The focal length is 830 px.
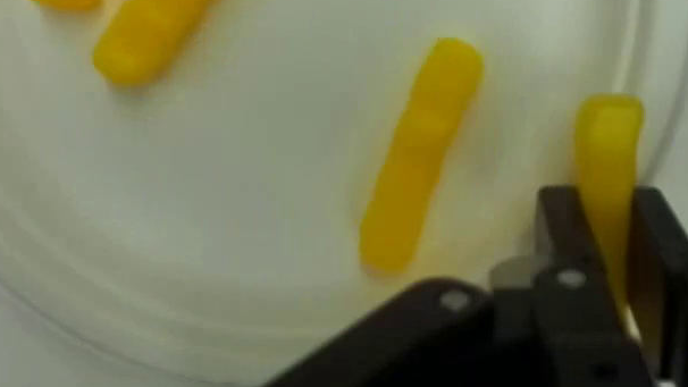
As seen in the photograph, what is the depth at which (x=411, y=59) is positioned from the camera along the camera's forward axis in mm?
179

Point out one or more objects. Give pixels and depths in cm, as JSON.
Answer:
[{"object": "yellow plush fry", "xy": [607, 136], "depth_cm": 15.3}]

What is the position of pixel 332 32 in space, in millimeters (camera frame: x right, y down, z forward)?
(-2, -35, 180)

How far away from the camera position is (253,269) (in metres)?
0.20

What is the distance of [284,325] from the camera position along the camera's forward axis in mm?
194

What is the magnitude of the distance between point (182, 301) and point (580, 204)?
93mm

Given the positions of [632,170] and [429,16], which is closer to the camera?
[632,170]

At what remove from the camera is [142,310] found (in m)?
0.19

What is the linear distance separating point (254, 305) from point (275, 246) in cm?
1.4

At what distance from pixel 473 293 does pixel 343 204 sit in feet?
0.24

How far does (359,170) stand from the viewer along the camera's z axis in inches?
7.42

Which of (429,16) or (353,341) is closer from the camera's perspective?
(353,341)

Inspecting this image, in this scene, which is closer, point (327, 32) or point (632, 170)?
point (632, 170)

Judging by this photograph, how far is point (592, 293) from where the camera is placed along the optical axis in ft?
0.40

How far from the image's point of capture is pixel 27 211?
0.19 meters

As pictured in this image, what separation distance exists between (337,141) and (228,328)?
4.9 cm

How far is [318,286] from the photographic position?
0.647ft

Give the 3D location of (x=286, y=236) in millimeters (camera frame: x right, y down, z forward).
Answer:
(-13, 10, 196)
